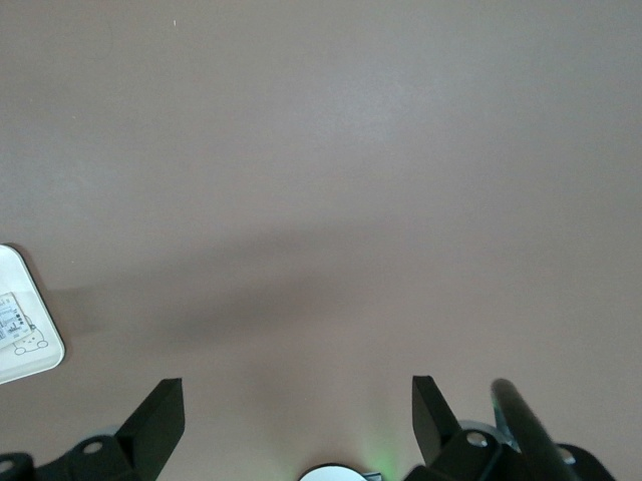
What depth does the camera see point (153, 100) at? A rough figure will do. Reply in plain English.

Somewhere near 0.56 m.

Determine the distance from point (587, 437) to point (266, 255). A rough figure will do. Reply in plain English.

That's roughly 0.64 m.

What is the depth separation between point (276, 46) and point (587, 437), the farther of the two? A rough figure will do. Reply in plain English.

By about 0.13 m.

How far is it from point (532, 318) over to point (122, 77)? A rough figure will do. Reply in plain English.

Around 0.73 m, point to point.

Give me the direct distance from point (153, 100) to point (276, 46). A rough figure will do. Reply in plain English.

It comes to 0.20 m.

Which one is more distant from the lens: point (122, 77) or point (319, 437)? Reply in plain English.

Point (319, 437) sits farther back.

